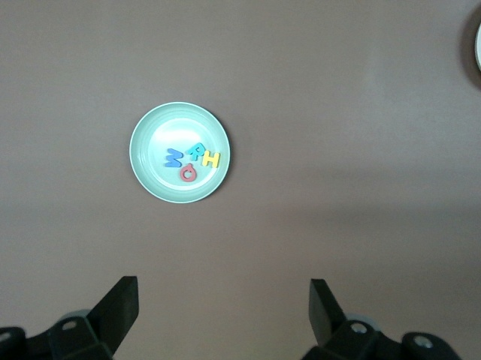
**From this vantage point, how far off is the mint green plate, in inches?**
Roughly 23.3 inches

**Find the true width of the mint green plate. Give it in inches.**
Roughly 7.8 inches

